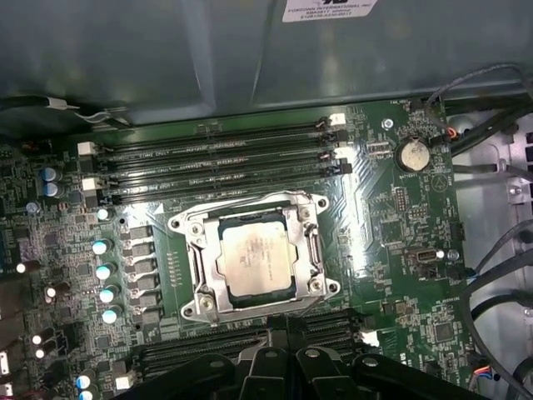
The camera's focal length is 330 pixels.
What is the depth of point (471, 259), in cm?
24.5
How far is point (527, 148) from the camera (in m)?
0.239
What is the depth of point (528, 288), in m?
0.248
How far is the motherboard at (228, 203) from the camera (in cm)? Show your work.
Physical span ≈ 15.3 cm
Endpoints: (225, 118), (234, 357)
Apparent span = sqrt((234 - 225)^2 + (357 - 118)^2) = 239 px
Distance = focal length * physical span / apparent span = 330 * 15.3 / 239 = 21.1 cm
